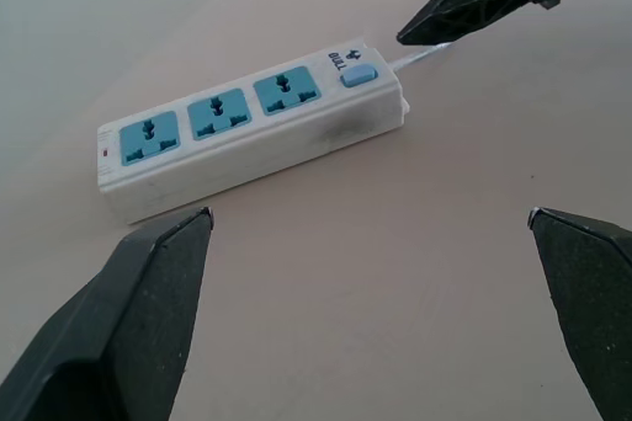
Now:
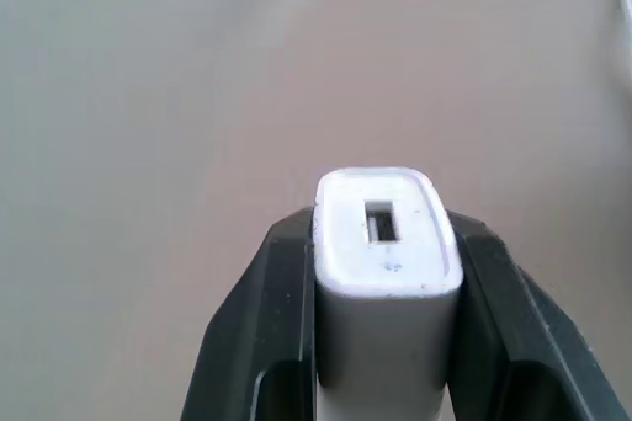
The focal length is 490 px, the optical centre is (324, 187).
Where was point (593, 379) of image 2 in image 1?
on the gripper
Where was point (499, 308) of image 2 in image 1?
on the gripper
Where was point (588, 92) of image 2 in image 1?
out of view
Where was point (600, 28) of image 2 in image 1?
out of view
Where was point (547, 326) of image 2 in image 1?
on the gripper
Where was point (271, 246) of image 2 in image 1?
on the gripper
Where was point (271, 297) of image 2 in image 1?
on the gripper
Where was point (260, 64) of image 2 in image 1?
out of view
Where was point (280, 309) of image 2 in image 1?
on the gripper
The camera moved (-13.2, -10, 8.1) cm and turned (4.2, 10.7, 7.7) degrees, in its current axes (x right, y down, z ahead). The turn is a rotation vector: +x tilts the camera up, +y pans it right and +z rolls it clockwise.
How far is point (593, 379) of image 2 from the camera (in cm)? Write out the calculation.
In image 1: it moves with the camera, so can't triangulate
Estimated depth ≈ 5.9 cm
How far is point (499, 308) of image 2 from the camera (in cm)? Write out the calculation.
In image 1: it moves with the camera, so can't triangulate
Estimated depth ≈ 6.5 cm
